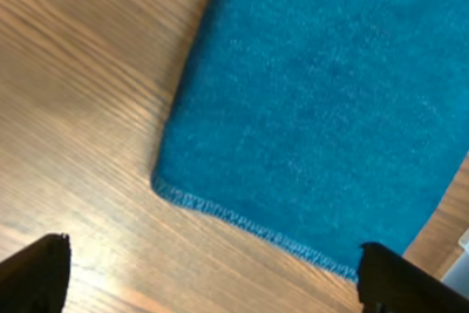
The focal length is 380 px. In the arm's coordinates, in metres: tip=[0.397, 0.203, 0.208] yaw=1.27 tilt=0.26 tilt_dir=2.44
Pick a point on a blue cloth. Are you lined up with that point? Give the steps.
Blue cloth: pixel (387, 8)
Where the gripper would land: (185, 118)
Error right in the image ≈ 0.127 m
Error up in the image ≈ 0.073 m
Image right, in the arm's axes = (cos(yaw), sin(yaw)) = (cos(1.27), sin(1.27)) = (0.296, 0.955)
Image up, in the arm's axes = (-sin(yaw), cos(yaw)) = (-0.955, 0.296)
Move = error right * image right + error up * image up = 0.127 * (0.296, 0.955) + 0.073 * (-0.955, 0.296) = (-0.032, 0.143) m
New position = tip + move = (0.397, 0.203) + (-0.032, 0.143) = (0.365, 0.346) m
Distance to move = sqrt((-0.032)^2 + 0.143^2) = 0.147 m
Lined up (within 0.02 m)? 0.147 >= 0.02, so no
